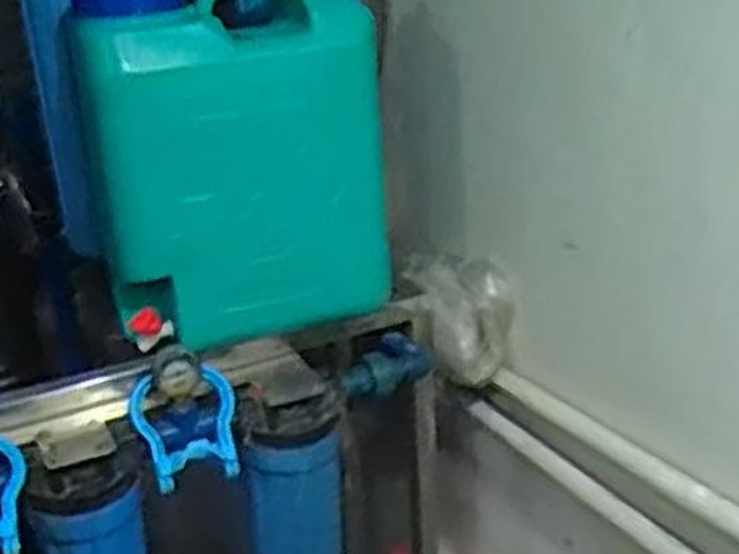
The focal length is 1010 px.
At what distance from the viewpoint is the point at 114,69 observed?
3.336ft

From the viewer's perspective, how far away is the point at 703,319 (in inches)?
38.90

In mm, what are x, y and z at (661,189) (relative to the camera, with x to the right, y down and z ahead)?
(289, -86, 1019)

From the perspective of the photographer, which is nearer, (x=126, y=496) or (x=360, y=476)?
(x=126, y=496)

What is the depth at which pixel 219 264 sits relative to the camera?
1.118 meters

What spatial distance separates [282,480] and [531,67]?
0.550 m

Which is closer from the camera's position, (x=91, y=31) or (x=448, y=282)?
(x=91, y=31)

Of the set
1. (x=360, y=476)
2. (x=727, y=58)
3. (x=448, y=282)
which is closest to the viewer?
(x=727, y=58)

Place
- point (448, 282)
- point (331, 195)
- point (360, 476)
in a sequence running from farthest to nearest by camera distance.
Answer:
point (360, 476), point (448, 282), point (331, 195)

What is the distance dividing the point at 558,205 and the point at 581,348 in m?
0.165

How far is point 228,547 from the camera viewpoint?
153.2 centimetres

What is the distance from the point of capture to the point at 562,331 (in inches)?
47.12

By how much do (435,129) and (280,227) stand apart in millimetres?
334

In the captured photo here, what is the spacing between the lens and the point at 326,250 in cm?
116.4

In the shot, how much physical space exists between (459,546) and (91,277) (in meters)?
0.691

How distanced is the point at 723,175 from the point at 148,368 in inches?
24.00

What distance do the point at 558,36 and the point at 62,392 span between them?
26.60 inches

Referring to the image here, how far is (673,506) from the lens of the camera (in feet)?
3.474

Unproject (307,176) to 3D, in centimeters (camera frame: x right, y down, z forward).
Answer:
(-6.9, -11.3, 112.5)

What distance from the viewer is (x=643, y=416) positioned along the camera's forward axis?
3.529 ft

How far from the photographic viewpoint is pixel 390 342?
4.056 feet

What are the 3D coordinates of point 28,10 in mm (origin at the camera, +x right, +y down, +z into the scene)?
(-379, -297, 1099)
